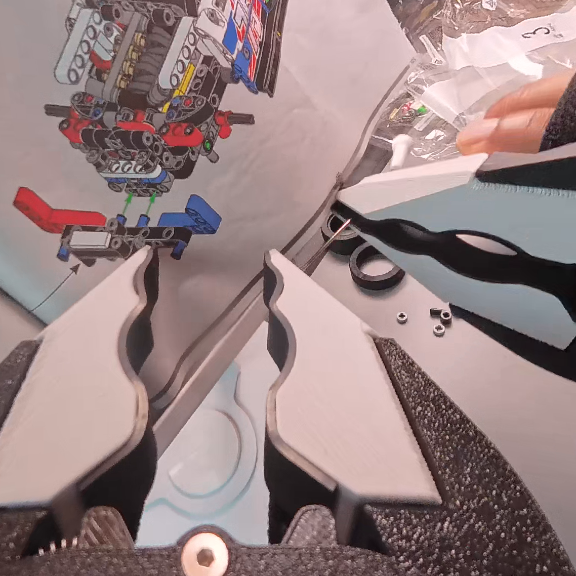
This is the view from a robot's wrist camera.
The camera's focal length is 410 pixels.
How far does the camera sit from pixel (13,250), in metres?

0.108 m

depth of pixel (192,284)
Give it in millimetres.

146 mm

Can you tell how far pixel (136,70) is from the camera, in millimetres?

128 mm

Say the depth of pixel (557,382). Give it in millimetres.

283 mm

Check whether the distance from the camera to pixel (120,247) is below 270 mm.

yes

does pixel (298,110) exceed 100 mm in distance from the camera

yes

